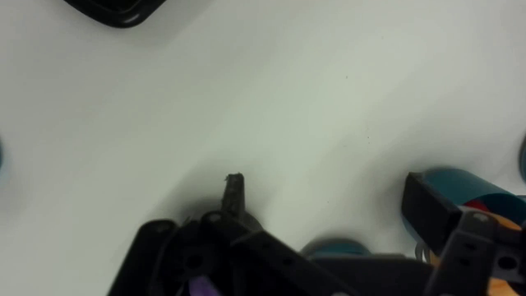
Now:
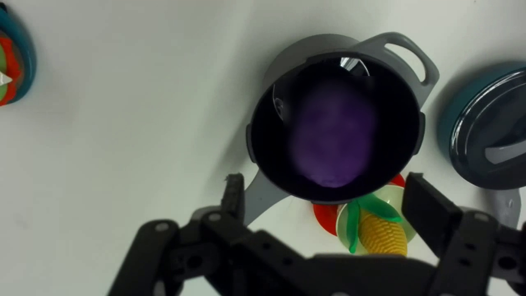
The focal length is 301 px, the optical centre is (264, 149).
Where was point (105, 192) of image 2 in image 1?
[22, 273]
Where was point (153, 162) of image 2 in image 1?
[76, 257]
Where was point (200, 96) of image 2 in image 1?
[130, 217]
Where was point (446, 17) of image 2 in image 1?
[307, 204]
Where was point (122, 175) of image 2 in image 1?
[44, 263]
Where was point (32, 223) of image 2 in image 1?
out of view
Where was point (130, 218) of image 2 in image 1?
out of view
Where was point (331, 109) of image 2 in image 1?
hidden
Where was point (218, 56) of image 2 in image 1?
[151, 195]
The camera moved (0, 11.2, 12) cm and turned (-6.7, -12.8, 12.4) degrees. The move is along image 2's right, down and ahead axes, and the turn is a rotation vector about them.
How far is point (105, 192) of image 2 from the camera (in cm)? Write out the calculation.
Match in image 1: (22, 273)
Lens distortion: small
With the camera's turn undone = (22, 273) rotated by (6.7, 12.8, -12.4) degrees = (146, 255)
Disparity in y = 255 − 192 = 63 px
Pixels from centre = 255 − 149 = 106 px
Depth = (focal length × move down − pixels from centre × move ahead) / disparity = (301 × 11.2 − 106 × 12) / 63 = (3371.2 − 1272) / 63 = 2099.2 / 63 = 33.3 cm
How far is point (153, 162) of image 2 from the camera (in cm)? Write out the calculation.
Match in image 1: (76, 257)
Lens distortion: small
With the camera's turn undone = (76, 257) rotated by (6.7, 12.8, -12.4) degrees = (183, 237)
Disparity in y = 237 − 162 = 75 px
Pixels from centre = 237 − 149 = 88 px
Depth = (focal length × move down − pixels from centre × move ahead) / disparity = (301 × 11.2 − 88 × 12) / 75 = (3371.2 − 1056) / 75 = 2315.2 / 75 = 30.9 cm
